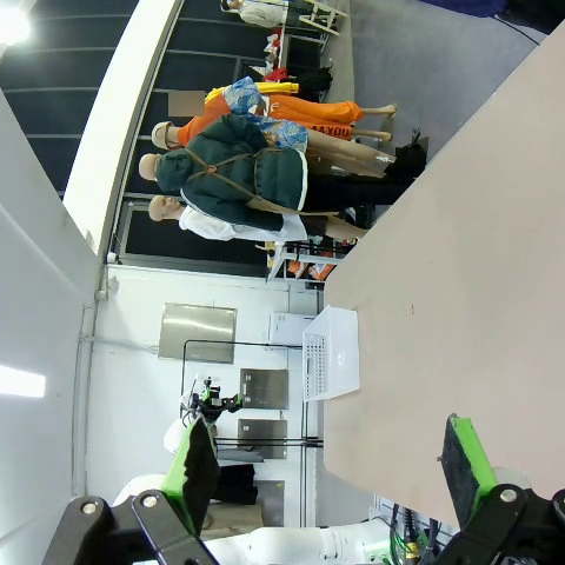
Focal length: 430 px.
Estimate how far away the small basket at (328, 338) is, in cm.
112.0
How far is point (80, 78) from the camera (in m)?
3.89
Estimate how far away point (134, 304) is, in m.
4.16
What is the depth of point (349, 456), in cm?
100.5
